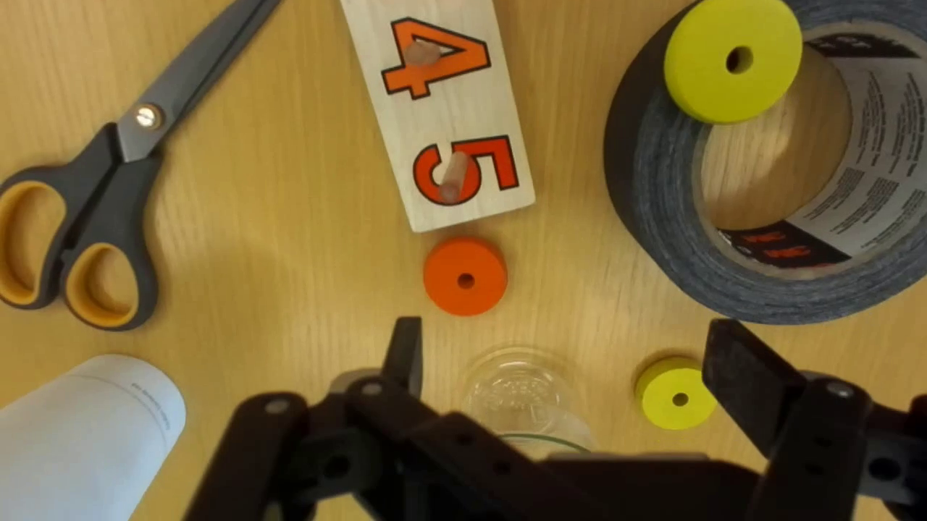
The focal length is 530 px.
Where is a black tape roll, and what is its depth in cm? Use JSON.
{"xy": [783, 291], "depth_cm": 18.8}
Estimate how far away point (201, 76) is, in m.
0.21
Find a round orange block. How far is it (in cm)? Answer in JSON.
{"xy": [465, 263], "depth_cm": 22.6}
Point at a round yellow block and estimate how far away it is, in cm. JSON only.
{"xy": [732, 62], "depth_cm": 15.5}
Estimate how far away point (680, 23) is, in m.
0.15
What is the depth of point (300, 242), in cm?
23.5
